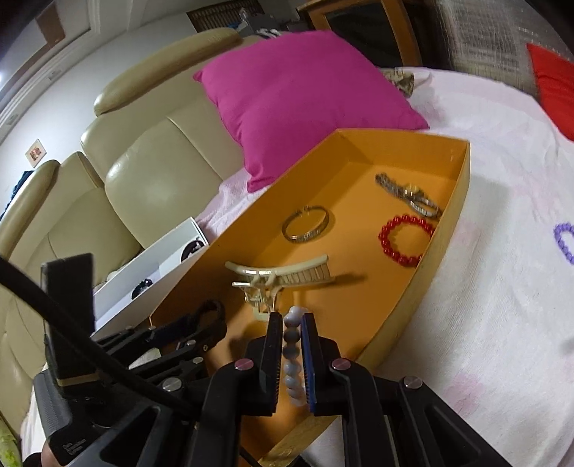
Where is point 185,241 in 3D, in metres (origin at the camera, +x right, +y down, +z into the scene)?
(-0.192, 0.011, 0.412)

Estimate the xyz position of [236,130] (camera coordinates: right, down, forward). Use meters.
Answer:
(-0.094, -0.195, 0.404)

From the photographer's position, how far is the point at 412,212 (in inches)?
9.06

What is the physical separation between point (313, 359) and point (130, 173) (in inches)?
21.79

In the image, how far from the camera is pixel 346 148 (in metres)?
0.339

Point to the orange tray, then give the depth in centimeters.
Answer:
[451, 215], 16.2 centimeters

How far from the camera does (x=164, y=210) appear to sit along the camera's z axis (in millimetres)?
448

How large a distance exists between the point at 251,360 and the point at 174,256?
0.371m

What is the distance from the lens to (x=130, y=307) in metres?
0.278

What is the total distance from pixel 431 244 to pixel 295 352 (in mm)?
111

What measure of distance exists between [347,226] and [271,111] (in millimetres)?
244

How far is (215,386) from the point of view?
62mm

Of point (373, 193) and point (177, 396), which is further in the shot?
point (373, 193)

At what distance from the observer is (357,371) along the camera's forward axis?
69mm

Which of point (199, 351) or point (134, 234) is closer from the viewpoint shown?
point (199, 351)

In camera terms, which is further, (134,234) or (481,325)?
(134,234)

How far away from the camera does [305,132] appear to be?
0.369 metres

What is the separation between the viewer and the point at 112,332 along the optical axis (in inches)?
10.51

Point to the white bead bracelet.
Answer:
[290, 355]
